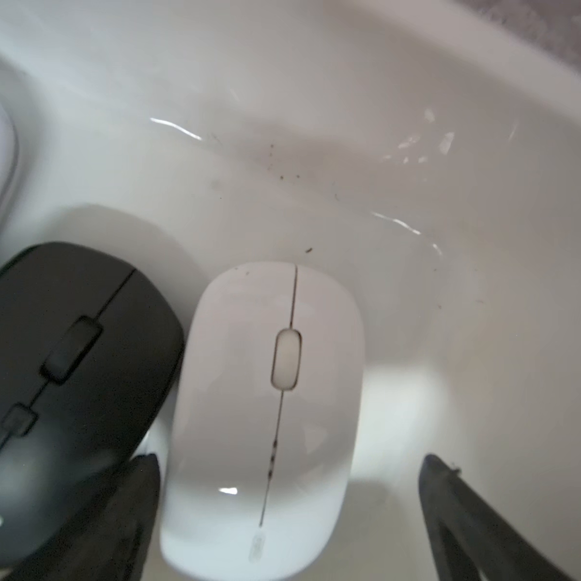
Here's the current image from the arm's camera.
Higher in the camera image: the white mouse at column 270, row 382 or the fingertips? The white mouse at column 270, row 382
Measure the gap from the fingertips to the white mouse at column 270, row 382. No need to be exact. Approximately 3 cm
